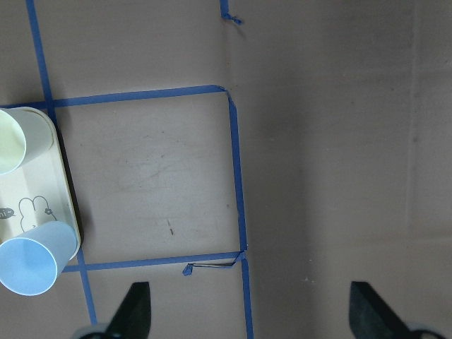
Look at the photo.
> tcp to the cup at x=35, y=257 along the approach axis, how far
approx. 28.0 cm
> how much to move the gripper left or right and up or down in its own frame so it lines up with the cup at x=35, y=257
left 28.0 cm and down 9.5 cm
